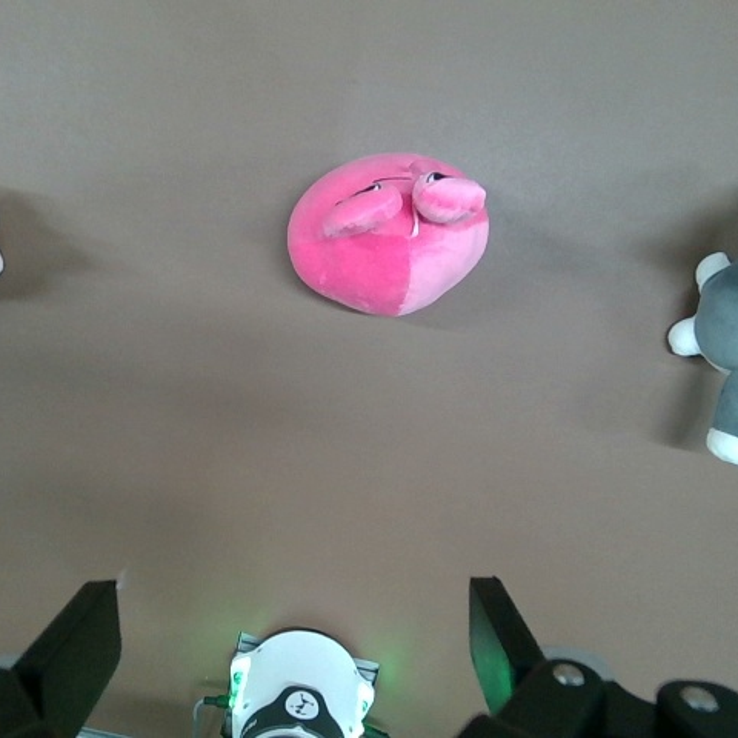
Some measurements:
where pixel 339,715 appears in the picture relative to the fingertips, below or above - Below.
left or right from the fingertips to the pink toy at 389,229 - Right.
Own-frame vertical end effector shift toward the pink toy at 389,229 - Up.
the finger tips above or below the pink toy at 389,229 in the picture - Below.
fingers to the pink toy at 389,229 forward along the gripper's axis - 344 millimeters.
